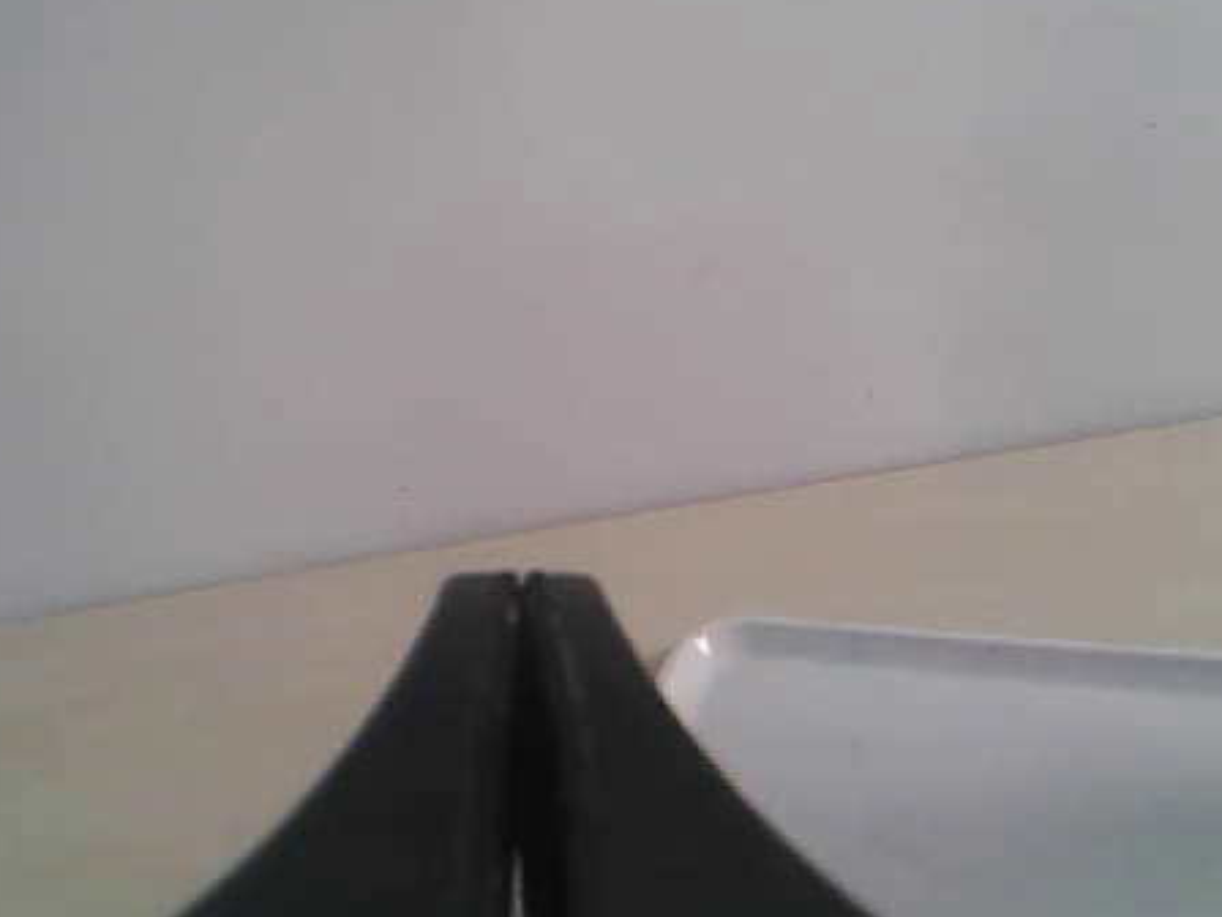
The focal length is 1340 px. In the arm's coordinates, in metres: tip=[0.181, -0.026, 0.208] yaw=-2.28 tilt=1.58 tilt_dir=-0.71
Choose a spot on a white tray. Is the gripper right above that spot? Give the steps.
White tray: at (1133, 839)
Going straight down, the gripper lands: below the image
Error right in the image ≈ 0.157 m
Error up in the image ≈ 0.252 m
Image right, in the arm's axes = (cos(yaw), sin(yaw)) = (cos(-2.28), sin(-2.28)) = (-0.651, -0.759)
Image up, in the arm's axes = (-sin(yaw), cos(yaw)) = (0.759, -0.651)
Move = error right × image right + error up × image up = 0.157 × (-0.651, -0.759) + 0.252 × (0.759, -0.651) = (0.089, -0.283) m
New position = tip + move = (0.181, -0.026) + (0.089, -0.283) = (0.270, -0.309) m
Length of the move = √(0.089² + (-0.283)²) = 0.297 m
Lined up (within 0.02 m)? 0.297 ≥ 0.02, so no
